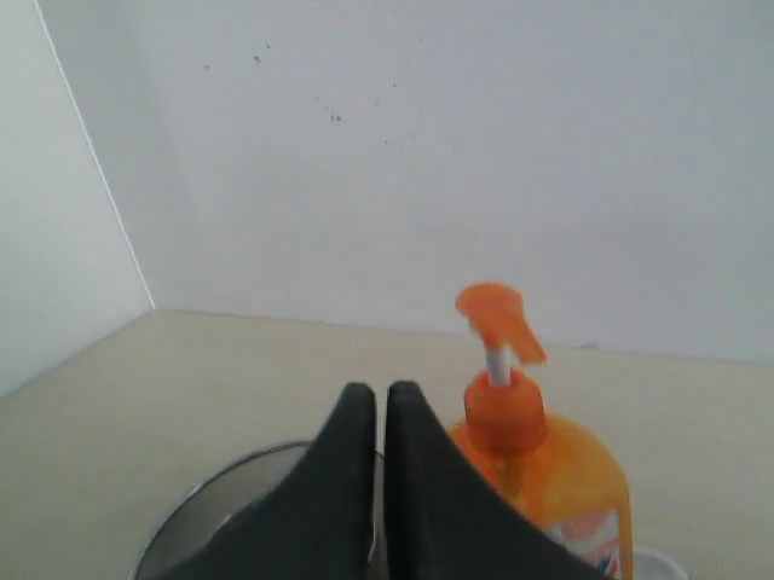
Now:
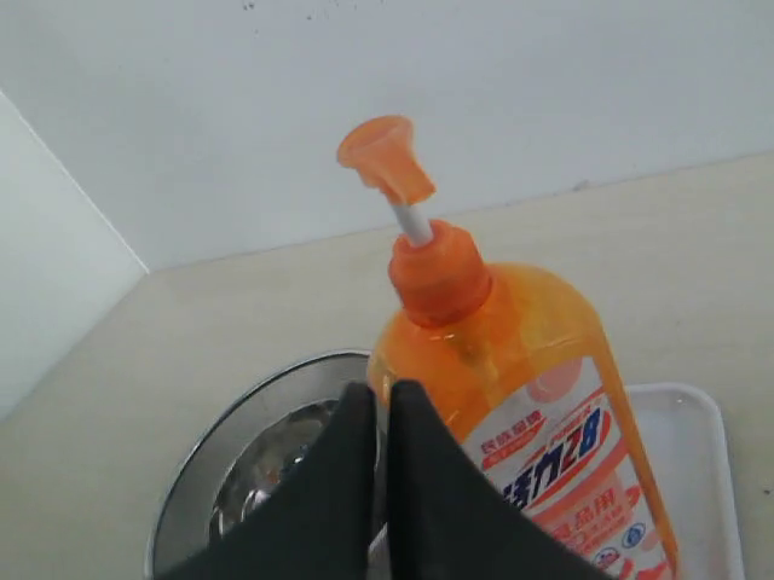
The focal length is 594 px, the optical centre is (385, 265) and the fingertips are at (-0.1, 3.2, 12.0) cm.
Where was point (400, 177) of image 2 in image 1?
[517, 340]
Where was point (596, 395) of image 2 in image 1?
[611, 545]
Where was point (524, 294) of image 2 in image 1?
[571, 449]
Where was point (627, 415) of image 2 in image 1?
[629, 569]
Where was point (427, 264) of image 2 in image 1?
[500, 404]
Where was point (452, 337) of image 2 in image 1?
[503, 468]
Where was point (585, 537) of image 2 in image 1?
out of view
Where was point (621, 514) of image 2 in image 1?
out of view
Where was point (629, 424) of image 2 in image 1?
[629, 576]
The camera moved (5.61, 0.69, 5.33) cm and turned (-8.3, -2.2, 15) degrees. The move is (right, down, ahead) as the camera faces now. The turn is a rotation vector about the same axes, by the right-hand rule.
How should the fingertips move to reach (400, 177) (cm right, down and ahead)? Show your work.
Match in image 1: (517, 340)
Lens distortion: small
Corrected for the turn = (517, 340) rotated by (8.3, 2.2, -15) degrees = (544, 215)
Shift in x = 544 - 400 = 144 px
Pixels from centre = 544 - 385 = 159 px
Depth = (focal length * move right - pixels from centre * move ahead) / shift = (594 * 5.61 - 159 * 5.33) / 144 = (3332.34 - 847.47) / 144 = 2484.87 / 144 = 17.3 cm
Right of the camera = (x - centre x) * depth / focal length = (400 - 385) * 17.3 / 594 = 0.4 cm
Down from the camera = (y - centre y) * depth / focal length = (177 - 265) * 17.3 / 594 = -2.6 cm
From the fingertips = (right, down, depth) - fingertips = (0.4, -2.6, 17.3) - (-0.1, 3.2, 12.0) = (0.5, -5.8, 5.3) cm
Between the fingers? no
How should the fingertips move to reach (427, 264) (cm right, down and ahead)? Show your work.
Match in image 1: (500, 404)
Lens distortion: small
Corrected for the turn = (500, 404) rotated by (8.3, 2.2, -15) degrees = (542, 281)
Shift in x = 542 - 427 = 115 px
Pixels from centre = 542 - 385 = 157 px
Depth = (focal length * move right - pixels from centre * move ahead) / shift = (594 * 5.61 - 157 * 5.33) / 115 = (3332.34 - 836.81) / 115 = 2495.53 / 115 = 21.7 cm
Right of the camera = (x - centre x) * depth / focal length = (427 - 385) * 21.7 / 594 = 1.5 cm
Down from the camera = (y - centre y) * depth / focal length = (264 - 265) * 21.7 / 594 = 0.0 cm
From the fingertips = (right, down, depth) - fingertips = (1.5, 0.0, 21.7) - (-0.1, 3.2, 12.0) = (1.6, -3.2, 9.7) cm
Between the fingers? no
